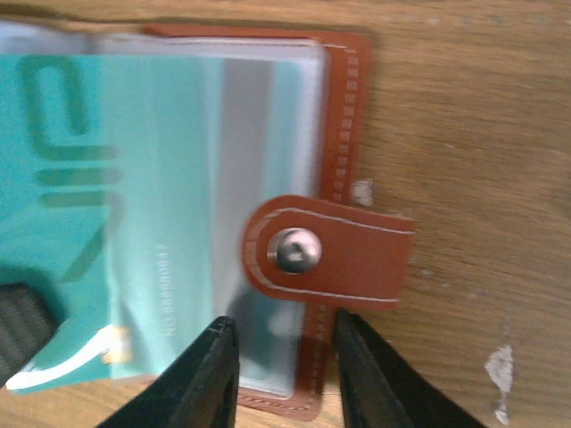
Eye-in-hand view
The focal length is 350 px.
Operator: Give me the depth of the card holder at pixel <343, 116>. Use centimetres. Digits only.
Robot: 8.5
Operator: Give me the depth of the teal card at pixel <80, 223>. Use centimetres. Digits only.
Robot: 8.8
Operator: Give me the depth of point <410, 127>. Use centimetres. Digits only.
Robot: 8.5
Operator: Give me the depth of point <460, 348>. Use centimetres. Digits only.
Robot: 9.1
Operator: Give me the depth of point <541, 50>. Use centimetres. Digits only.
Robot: 7.7
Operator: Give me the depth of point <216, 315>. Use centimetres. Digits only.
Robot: 9.3
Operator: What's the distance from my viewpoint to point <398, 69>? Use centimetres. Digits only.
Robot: 8.3
